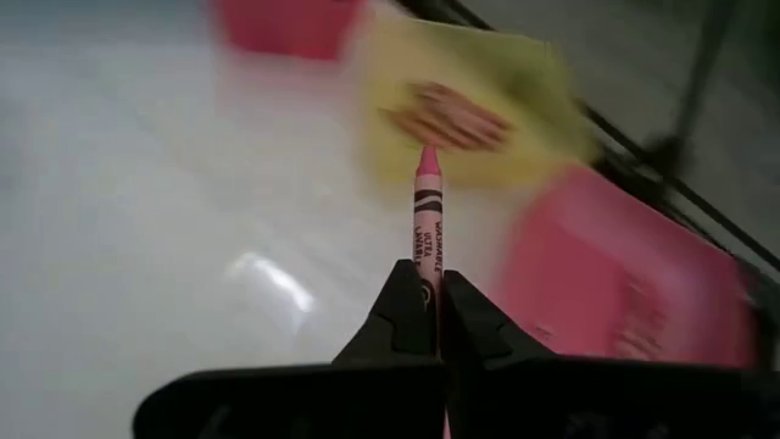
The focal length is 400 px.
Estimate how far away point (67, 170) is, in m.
0.246
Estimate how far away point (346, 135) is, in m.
0.315
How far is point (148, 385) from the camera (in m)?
0.204
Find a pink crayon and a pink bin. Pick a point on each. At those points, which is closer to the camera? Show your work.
Pink crayon: at (429, 255), depth ≈ 9.8 cm
Pink bin: at (296, 28), depth ≈ 32.4 cm
Compare the depths: 9.8 < 32.4
Closer to the camera: pink crayon
